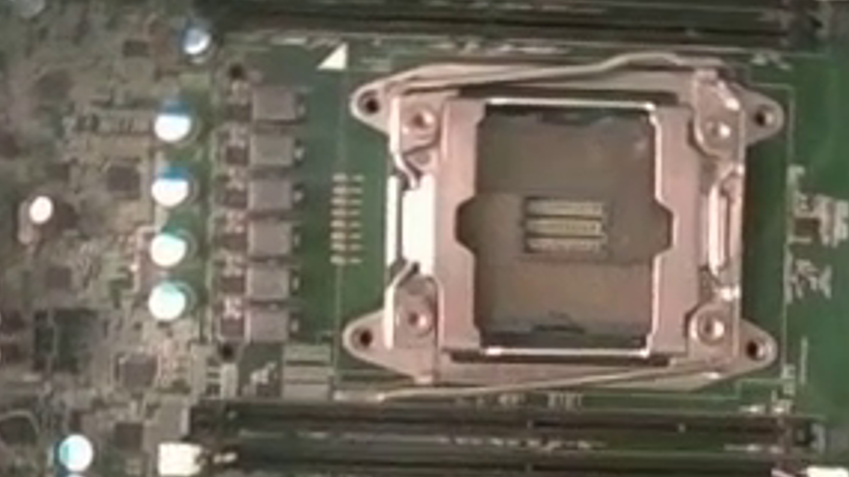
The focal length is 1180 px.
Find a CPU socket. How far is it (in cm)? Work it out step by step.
Location: (564, 201)
Edge pixels: (388, 223), (740, 223)
Size in the image = 740 − 388 = 352 px
Physical size ≈ 8.4 cm
Depth = focal length × physical size / size in the image = 1180 × 8.4 / 352 = 28.2 cm
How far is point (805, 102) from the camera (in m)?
0.288
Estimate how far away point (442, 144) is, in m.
0.278
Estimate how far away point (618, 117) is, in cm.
28.4
